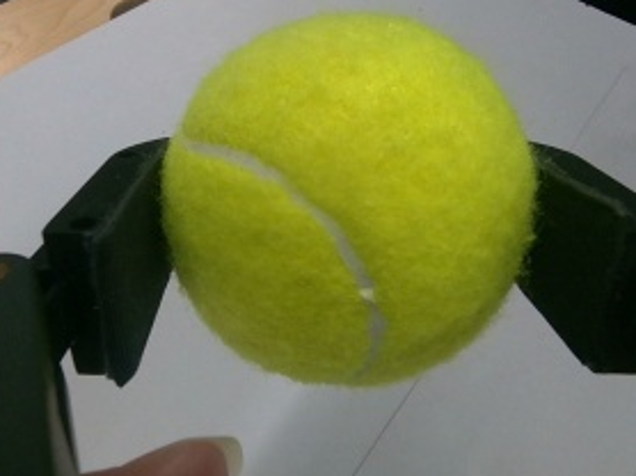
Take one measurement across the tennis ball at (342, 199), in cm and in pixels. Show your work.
Physical span ≈ 6.7 cm
Opposite edges: (163, 199), (534, 199)
Apparent span = 534 - 163 = 371 px
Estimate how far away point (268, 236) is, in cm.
7.9
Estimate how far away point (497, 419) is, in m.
0.214
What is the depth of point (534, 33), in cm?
38.5
